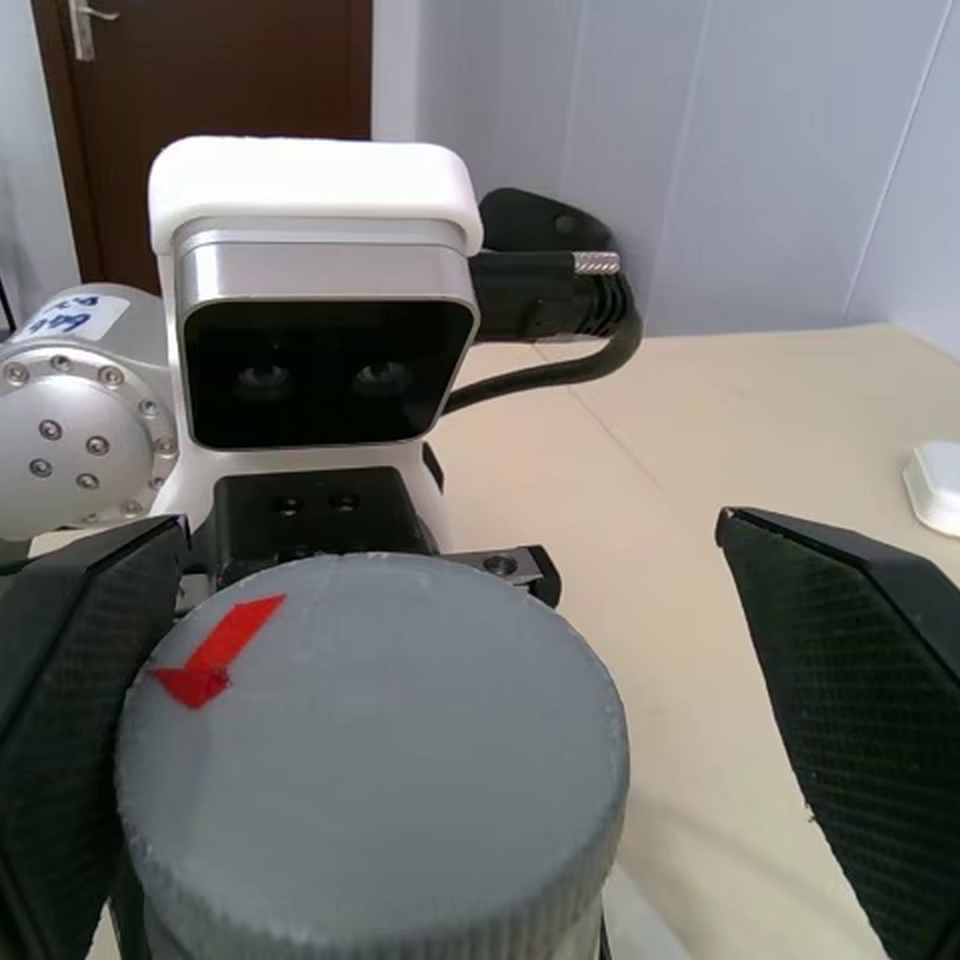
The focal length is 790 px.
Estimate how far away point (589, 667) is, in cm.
8.0
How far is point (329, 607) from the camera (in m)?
0.085
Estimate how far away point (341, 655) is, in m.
0.079
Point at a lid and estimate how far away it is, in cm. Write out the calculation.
Pixel: (379, 771)
Opposite edges: (116, 756), (626, 756)
Span in the image = 626 - 116 = 510 px
Actual span ≈ 4.7 cm
Distance = focal length × actual span / span in the image = 790 × 4.7 / 510 = 7.3 cm
